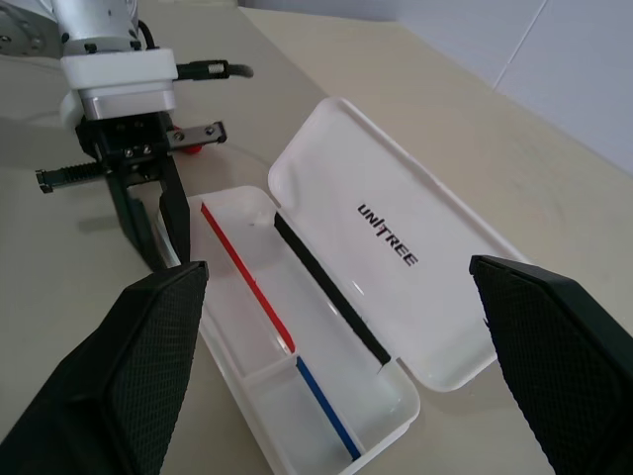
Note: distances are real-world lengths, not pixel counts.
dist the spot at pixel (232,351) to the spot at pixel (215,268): 6.1 cm
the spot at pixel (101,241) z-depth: 25.3 cm
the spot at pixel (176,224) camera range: 24.2 cm
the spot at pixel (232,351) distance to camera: 22.5 cm
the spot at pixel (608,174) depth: 57.5 cm
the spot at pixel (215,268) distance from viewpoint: 26.2 cm
